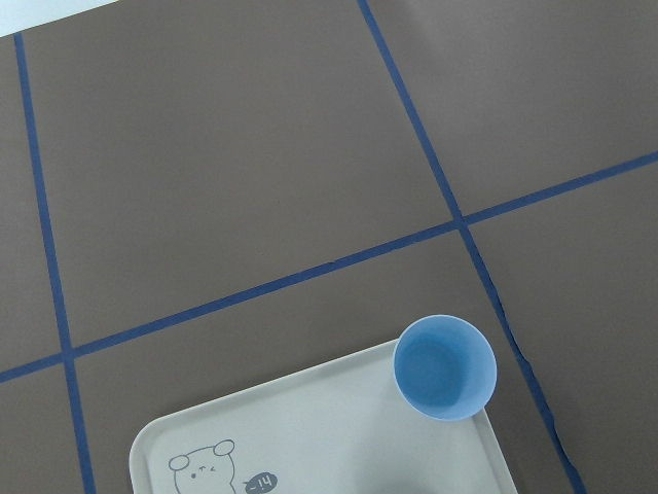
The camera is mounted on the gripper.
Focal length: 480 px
From the lens, the spot at pixel (191,422) is about 0.430 m away.
The depth of the spot at pixel (235,204) is 0.491 m.
From the look of it, the spot at pixel (234,397) is 0.432 m from the camera.
The depth of the spot at pixel (312,415) is 0.427 m.
